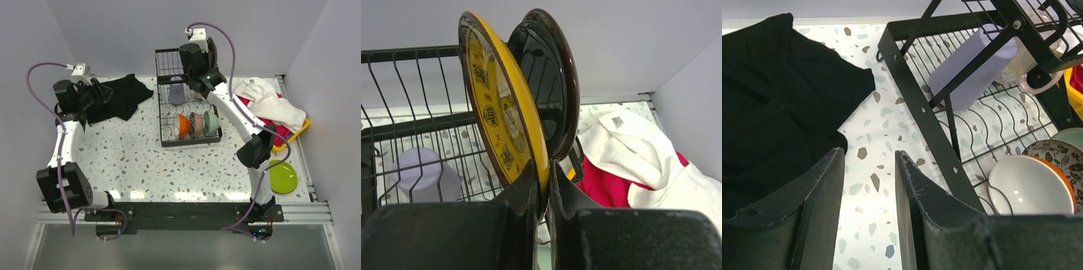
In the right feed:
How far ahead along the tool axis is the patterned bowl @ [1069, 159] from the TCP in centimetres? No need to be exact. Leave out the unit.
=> 16
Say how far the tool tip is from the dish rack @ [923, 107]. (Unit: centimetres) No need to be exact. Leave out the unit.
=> 29
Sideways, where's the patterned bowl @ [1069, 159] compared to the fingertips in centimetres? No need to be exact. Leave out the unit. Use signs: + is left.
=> -30
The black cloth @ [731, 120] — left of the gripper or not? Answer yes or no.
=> Yes
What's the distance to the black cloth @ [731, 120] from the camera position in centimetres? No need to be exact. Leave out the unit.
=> 36
